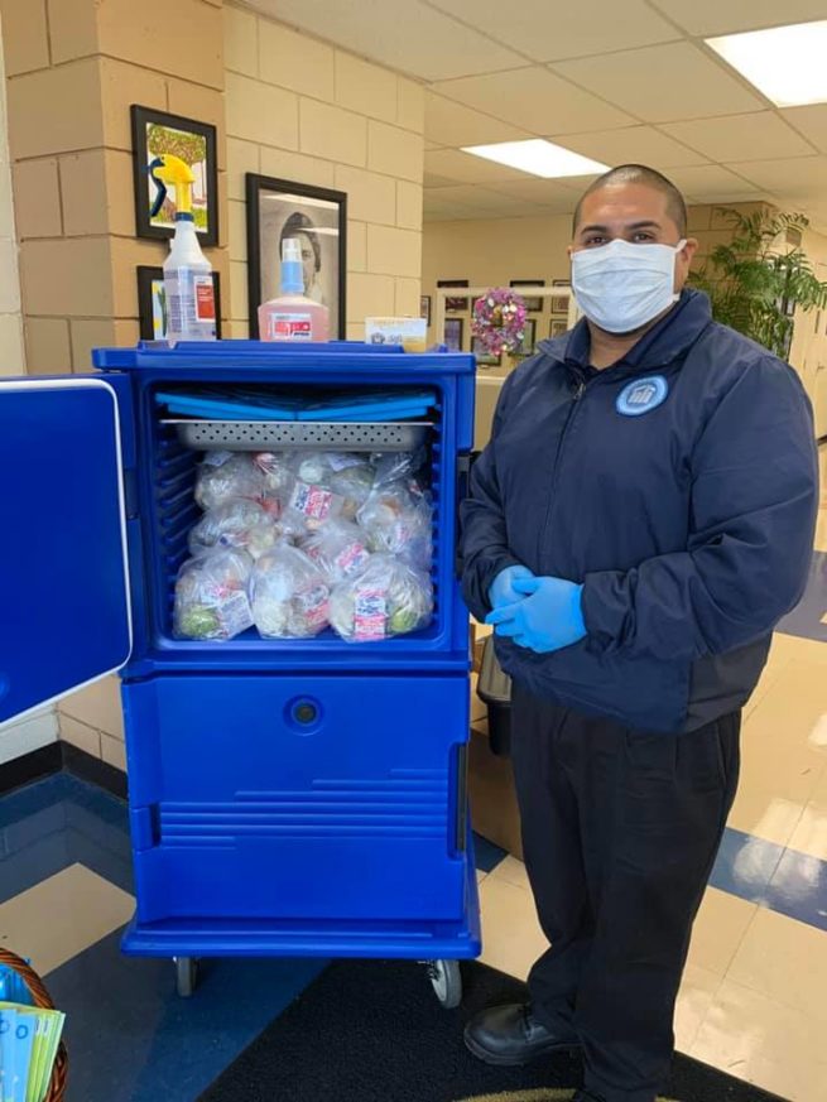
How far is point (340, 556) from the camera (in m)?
1.416
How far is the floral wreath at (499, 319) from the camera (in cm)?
331.6
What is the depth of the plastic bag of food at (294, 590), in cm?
137.3
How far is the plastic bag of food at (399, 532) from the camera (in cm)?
142.5
